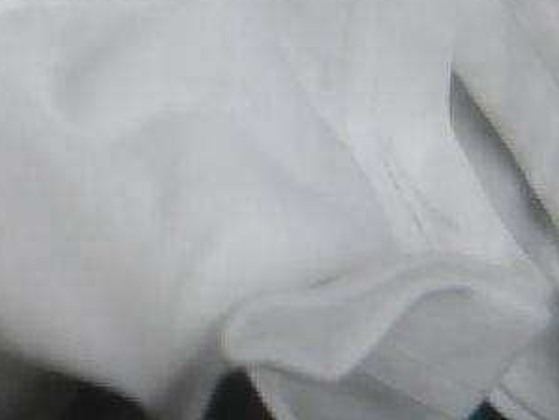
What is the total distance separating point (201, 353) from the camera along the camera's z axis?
0.106 metres

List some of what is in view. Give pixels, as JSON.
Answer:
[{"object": "T-shirt", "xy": [132, 231]}]

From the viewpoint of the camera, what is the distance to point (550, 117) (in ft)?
0.647

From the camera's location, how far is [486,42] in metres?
0.195

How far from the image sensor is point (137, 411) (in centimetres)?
9.8

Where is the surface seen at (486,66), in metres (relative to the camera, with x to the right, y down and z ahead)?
(0.042, -0.029, 0.196)

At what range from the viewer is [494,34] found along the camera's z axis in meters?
0.195

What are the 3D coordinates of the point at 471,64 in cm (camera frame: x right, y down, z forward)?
(3.9, -3.0, 19.5)

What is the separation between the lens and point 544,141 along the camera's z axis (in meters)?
0.197

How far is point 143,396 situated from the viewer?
0.099 meters

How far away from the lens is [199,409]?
99mm
